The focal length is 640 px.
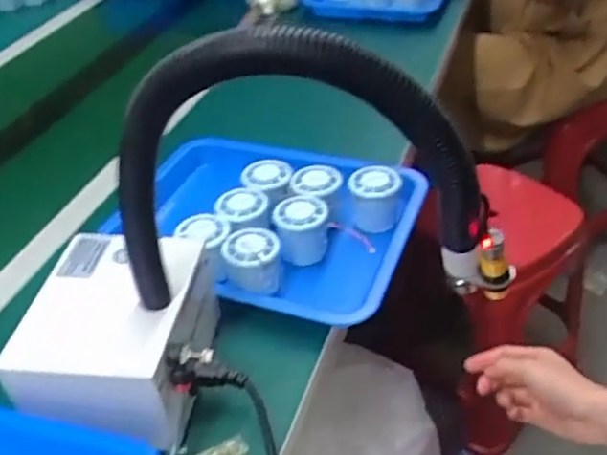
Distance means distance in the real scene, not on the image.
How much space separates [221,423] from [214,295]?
4.79 inches

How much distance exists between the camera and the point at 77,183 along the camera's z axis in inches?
40.39

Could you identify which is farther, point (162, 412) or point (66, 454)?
point (162, 412)

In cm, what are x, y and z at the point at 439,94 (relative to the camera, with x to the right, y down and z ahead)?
(27.5, -26.9, 129.5)

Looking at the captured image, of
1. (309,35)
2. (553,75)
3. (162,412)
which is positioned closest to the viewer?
(309,35)

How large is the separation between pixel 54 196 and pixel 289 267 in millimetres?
496

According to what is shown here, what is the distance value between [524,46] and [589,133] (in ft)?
0.869

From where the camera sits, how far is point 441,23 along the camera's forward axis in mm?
1254

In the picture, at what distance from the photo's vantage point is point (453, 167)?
0.426 meters

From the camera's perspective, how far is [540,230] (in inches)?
51.40

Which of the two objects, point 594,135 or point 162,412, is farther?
point 594,135

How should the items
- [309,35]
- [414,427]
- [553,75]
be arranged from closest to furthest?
[309,35]
[414,427]
[553,75]

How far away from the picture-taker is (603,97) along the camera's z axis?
146.6 cm

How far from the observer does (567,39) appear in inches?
57.29

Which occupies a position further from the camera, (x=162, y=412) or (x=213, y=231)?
(x=213, y=231)

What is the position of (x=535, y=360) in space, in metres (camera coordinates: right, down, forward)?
(0.209, 0.120, 0.577)

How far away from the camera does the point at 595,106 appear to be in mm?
1498

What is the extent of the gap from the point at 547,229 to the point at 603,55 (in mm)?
408

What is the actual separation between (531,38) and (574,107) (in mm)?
186

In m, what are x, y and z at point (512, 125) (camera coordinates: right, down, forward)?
(0.476, -0.232, 1.460)

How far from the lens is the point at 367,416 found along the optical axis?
75.4 cm

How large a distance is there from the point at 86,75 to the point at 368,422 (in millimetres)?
980

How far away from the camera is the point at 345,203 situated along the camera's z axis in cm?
70.0
